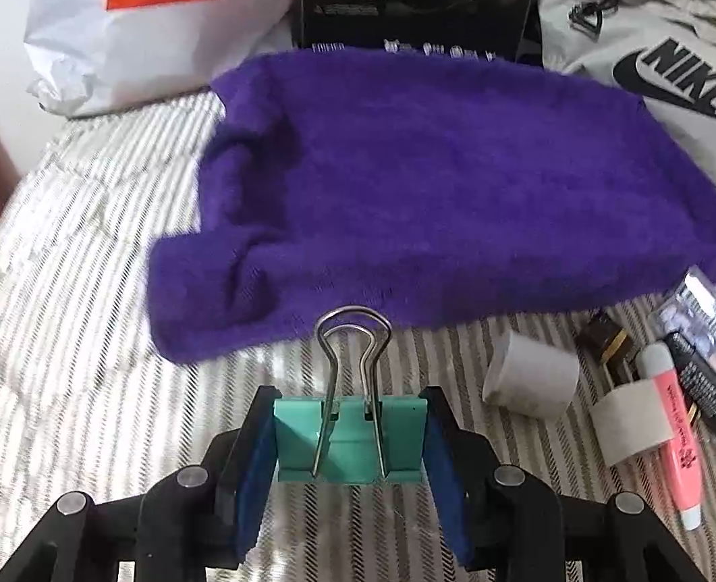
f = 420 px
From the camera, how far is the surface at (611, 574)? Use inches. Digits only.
1.9

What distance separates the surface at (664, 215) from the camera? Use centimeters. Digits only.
23.4

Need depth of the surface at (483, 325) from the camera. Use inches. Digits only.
7.0

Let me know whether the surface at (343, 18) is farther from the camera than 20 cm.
yes

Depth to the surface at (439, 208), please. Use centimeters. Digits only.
21.5

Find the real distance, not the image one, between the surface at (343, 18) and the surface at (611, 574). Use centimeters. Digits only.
38.5

